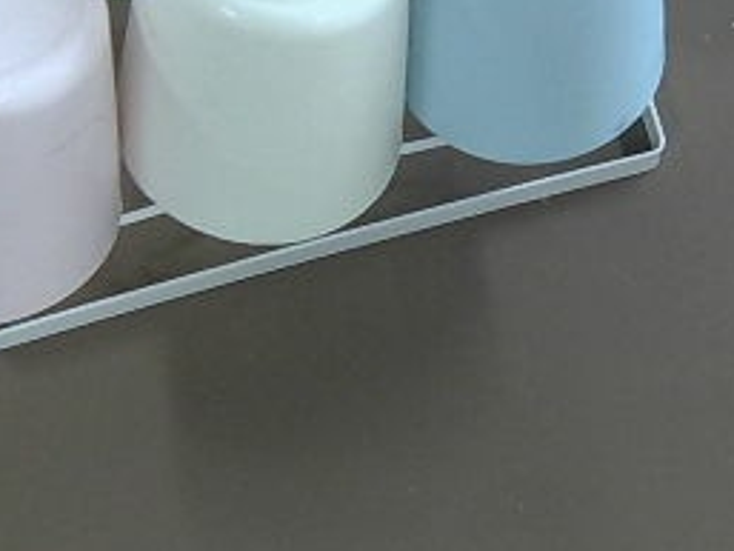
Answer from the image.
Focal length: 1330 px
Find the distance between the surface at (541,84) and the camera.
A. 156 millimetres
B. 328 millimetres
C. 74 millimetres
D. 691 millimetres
B. 328 millimetres
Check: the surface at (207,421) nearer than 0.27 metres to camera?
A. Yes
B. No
B. No
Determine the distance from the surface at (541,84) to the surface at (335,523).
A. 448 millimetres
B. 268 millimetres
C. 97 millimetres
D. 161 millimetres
D. 161 millimetres
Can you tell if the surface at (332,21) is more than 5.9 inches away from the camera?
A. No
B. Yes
B. Yes
